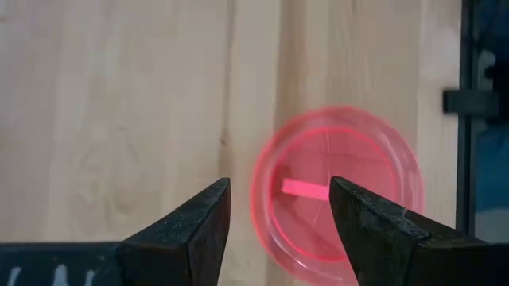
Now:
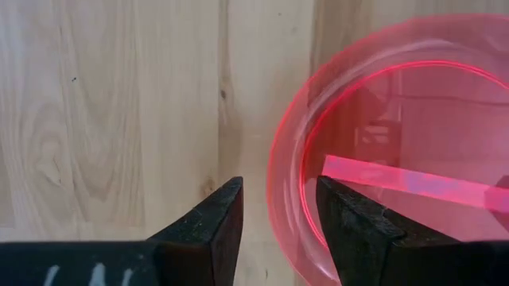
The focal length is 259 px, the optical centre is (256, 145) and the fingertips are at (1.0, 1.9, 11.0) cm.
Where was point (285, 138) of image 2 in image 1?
[261, 169]
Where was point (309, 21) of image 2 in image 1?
[274, 102]
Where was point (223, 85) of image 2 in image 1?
[224, 137]
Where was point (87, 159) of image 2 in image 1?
[120, 184]
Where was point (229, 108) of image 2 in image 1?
[226, 151]
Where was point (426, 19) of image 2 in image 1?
[331, 107]
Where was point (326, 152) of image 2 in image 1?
[284, 177]
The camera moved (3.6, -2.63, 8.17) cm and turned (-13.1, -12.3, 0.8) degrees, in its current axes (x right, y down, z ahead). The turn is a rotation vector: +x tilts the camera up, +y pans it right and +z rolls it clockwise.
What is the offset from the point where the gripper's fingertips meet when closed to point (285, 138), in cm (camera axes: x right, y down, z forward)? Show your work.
Same point in image 1: (261, 169)
Lens distortion: small
With the camera's turn undone = (261, 169) rotated by (13.1, 12.3, -0.8) degrees = (318, 109)
Parallax in x = 318 - 285 = 33 px
Pixels from centre = 318 - 256 = 62 px
Depth = (focal length * move right - pixels from centre * move ahead) / parallax = (259 * 3.6 - 62 * 8.17) / 33 = (932.4 - 506.54) / 33 = 425.86 / 33 = 12.9 cm
Right of the camera = (x - centre x) * depth / focal length = (285 - 256) * 12.9 / 259 = 1.4 cm
Down from the camera = (y - centre y) * depth / focal length = (138 - 145) * 12.9 / 259 = -0.3 cm
Offset = (right, down, depth) - fingertips = (1.4, -0.3, 12.9) - (1.0, 1.9, 11.0) = (0.4, -2.2, 1.9) cm
Between the fingers? no
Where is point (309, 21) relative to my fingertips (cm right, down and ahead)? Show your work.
Same point in image 1: (274, 102)
Lens distortion: small
With the camera's turn undone = (274, 102) rotated by (13.1, 12.3, -0.8) degrees = (334, 33)
Parallax in x = 334 - 309 = 25 px
Pixels from centre = 334 - 256 = 78 px
Depth = (focal length * move right - pixels from centre * move ahead) / parallax = (259 * 3.6 - 78 * 8.17) / 25 = (932.4 - 637.26) / 25 = 295.14 / 25 = 11.8 cm
Right of the camera = (x - centre x) * depth / focal length = (309 - 256) * 11.8 / 259 = 2.4 cm
Down from the camera = (y - centre y) * depth / focal length = (21 - 145) * 11.8 / 259 = -5.6 cm
Offset = (right, down, depth) - fingertips = (2.4, -5.6, 11.8) - (1.0, 1.9, 11.0) = (1.4, -7.5, 0.8) cm
Between the fingers? no
